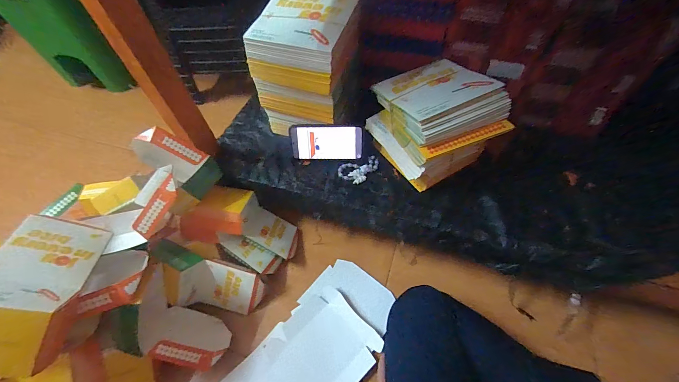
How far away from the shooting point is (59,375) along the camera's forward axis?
43.3 centimetres

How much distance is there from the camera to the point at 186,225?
24.67 inches

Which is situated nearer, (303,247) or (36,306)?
(36,306)

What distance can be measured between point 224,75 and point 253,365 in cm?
102.6

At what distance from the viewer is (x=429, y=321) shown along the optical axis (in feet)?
1.705

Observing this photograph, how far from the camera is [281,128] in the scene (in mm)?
694

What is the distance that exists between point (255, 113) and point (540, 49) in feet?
2.098

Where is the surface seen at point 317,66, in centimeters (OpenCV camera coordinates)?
(-4.0, -22.5, 53.3)

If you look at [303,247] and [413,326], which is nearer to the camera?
[413,326]

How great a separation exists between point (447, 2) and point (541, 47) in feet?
0.643

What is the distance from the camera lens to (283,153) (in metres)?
0.672

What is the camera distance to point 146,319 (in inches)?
22.68

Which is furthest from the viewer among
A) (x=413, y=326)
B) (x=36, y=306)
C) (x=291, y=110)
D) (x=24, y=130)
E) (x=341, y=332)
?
(x=24, y=130)

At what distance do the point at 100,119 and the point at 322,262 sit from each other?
113.8 cm

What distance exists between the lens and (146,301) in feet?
1.899

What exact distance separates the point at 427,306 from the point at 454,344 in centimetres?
7.1

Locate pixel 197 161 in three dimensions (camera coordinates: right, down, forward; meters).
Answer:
(-0.286, -0.060, 0.595)

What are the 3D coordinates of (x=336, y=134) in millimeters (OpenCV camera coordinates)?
(-6, -122, 631)

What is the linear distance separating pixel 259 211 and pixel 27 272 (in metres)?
0.363

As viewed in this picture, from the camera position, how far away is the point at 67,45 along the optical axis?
1013 mm

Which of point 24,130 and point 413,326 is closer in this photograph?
point 413,326

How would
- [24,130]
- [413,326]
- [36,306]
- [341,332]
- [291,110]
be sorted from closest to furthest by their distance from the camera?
[36,306], [413,326], [341,332], [291,110], [24,130]

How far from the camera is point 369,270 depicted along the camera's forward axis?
66.5 cm
